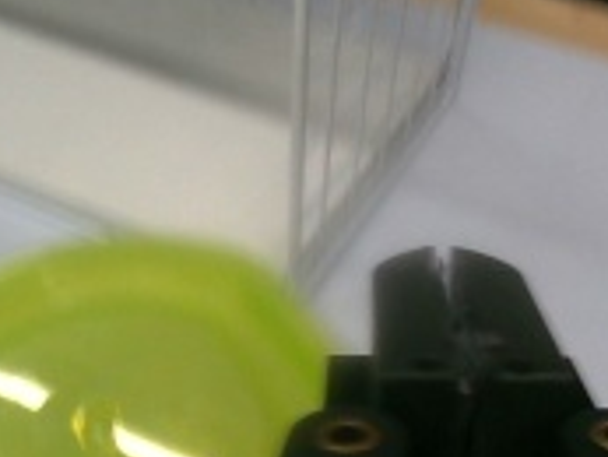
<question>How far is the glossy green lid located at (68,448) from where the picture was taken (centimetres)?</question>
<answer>16.4 cm.</answer>
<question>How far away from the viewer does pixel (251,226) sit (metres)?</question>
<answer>0.267 m.</answer>
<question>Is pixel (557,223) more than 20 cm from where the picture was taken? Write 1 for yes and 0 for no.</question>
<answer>1</answer>
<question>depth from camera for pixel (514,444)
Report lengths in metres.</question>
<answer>0.075 m.</answer>
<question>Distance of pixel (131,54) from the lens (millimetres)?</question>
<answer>344 mm.</answer>
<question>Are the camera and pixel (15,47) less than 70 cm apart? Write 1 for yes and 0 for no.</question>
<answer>1</answer>
